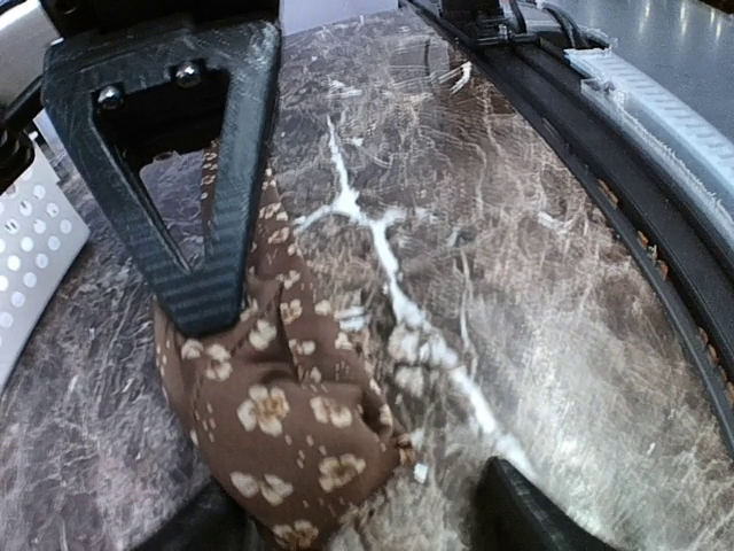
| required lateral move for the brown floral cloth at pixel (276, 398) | left |
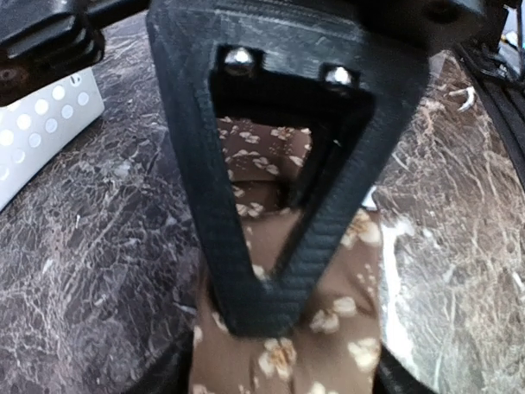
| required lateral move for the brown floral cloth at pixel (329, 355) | right |
